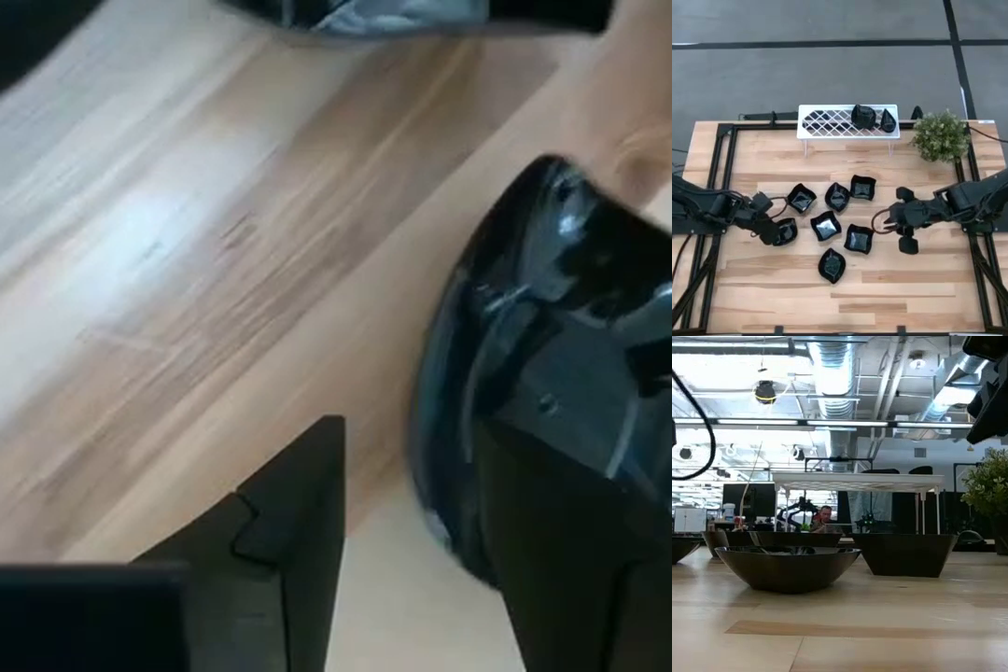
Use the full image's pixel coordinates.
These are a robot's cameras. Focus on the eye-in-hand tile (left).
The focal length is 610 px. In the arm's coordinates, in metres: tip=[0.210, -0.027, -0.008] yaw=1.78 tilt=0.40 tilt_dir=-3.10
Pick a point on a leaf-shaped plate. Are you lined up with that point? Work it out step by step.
Leaf-shaped plate: pixel (599, 281)
Where the gripper would land: (390, 429)
Gap right in the picture ≈ 0.046 m
Gap up in the picture ≈ 0.034 m
Picture right, in the arm's axes = (cos(yaw), sin(yaw)) = (cos(1.78), sin(1.78)) = (-0.208, 0.978)
Picture up, in the arm's axes = (-sin(yaw), cos(yaw)) = (-0.978, -0.208)
Move = gap right · picture right + gap up · picture up = 0.046 · (-0.208, 0.978) + 0.034 · (-0.978, -0.208) = (-0.043, 0.038) m
Goal = tip + move = (0.210, -0.027) + (-0.043, 0.038) = (0.167, 0.011) m
Distance to move = √((-0.043)² + 0.038²) = 0.057 m
Lined up (within 0.02 m)? 0.057 ≥ 0.02, so no
